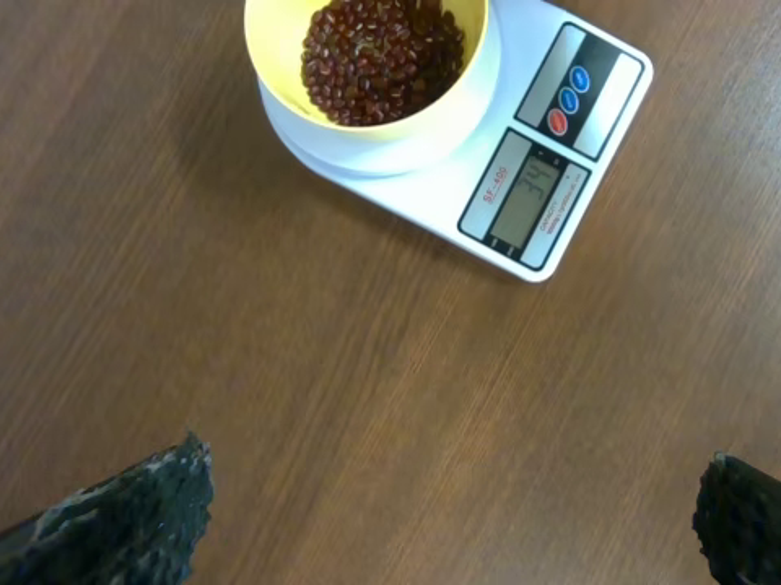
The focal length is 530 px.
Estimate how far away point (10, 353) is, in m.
0.340
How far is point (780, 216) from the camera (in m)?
0.314
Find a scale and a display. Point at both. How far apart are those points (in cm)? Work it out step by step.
Scale: pixel (492, 179), depth: about 30.6 cm
Display: pixel (532, 187), depth: about 30.7 cm
Difference in the image plane: about 2.4 cm
Depth difference = 30.7 - 30.6 = 0.1 cm
Straight-line distance = sqrt(difference in the image plane^2 + depth difference^2) = sqrt(2.4^2 + 0.1^2) = 2.4 cm
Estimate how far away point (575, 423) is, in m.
0.312
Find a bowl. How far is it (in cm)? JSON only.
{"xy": [283, 54], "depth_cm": 28.1}
